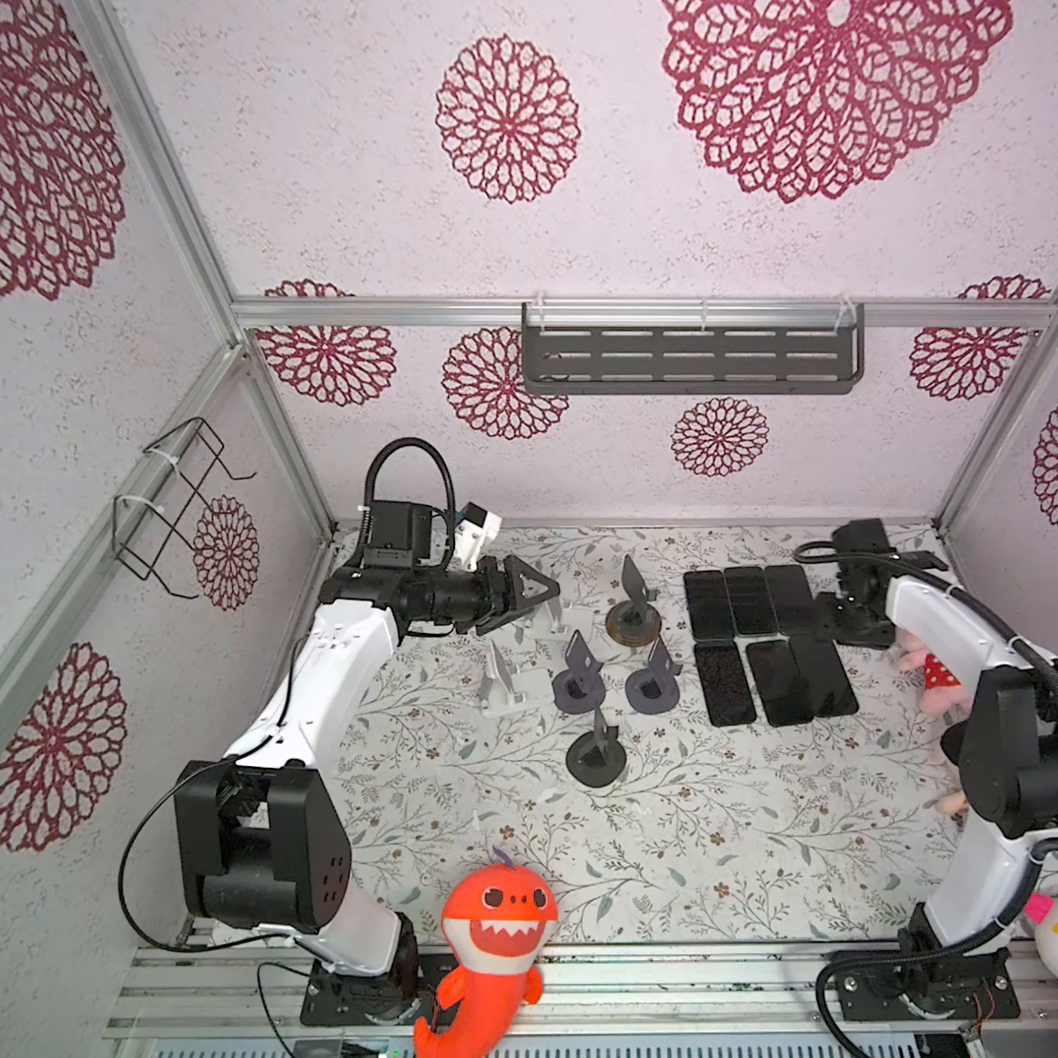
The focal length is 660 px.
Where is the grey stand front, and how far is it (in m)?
(587, 762), 0.923 m
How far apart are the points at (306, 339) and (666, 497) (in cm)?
65.7
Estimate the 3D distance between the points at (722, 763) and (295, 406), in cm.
88.5
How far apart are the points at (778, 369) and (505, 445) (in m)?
0.472
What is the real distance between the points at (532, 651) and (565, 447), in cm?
36.6
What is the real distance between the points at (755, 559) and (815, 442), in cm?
23.1
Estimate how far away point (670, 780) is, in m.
0.920
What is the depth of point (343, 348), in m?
1.009
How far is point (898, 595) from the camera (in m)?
0.676
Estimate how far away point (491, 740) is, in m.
0.962
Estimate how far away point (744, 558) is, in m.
1.194
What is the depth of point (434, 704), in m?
0.999
